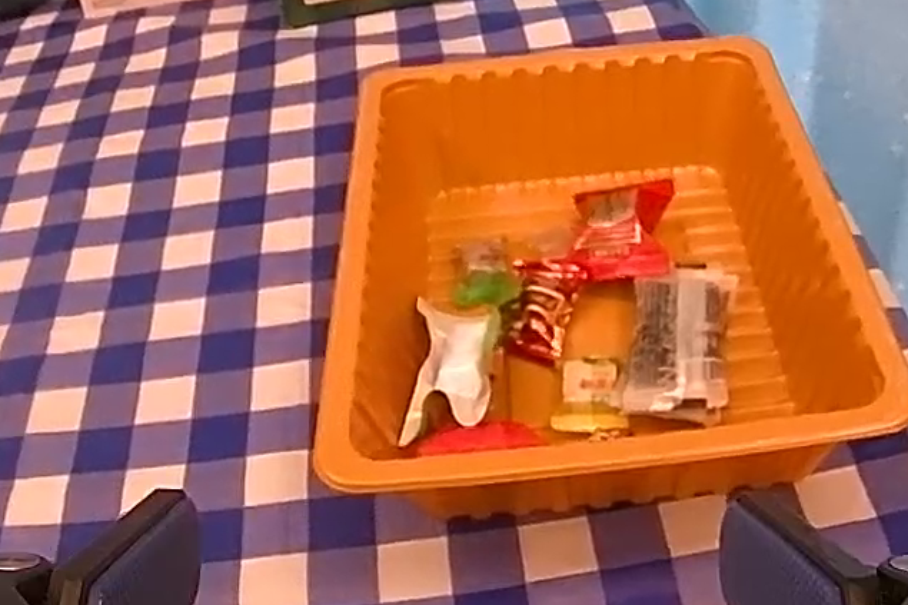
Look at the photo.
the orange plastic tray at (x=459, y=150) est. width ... 21.3 cm
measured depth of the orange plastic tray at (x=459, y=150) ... 56.8 cm
